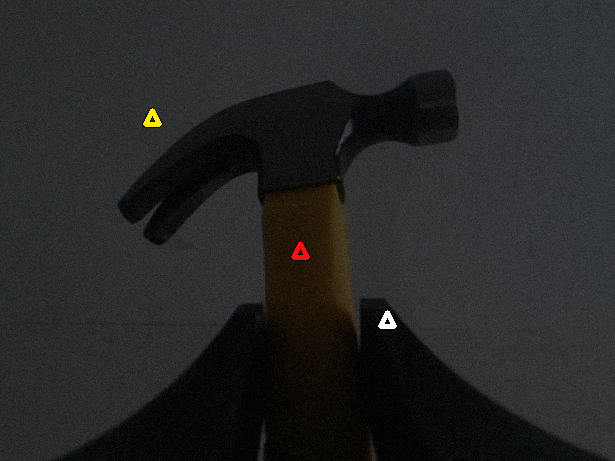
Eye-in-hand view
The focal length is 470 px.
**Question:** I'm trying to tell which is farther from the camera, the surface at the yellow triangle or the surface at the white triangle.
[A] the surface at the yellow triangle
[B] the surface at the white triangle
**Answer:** A

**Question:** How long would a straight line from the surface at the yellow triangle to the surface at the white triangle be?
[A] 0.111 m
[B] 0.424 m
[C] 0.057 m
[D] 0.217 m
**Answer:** B

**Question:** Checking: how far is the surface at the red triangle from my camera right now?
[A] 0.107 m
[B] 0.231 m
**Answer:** A

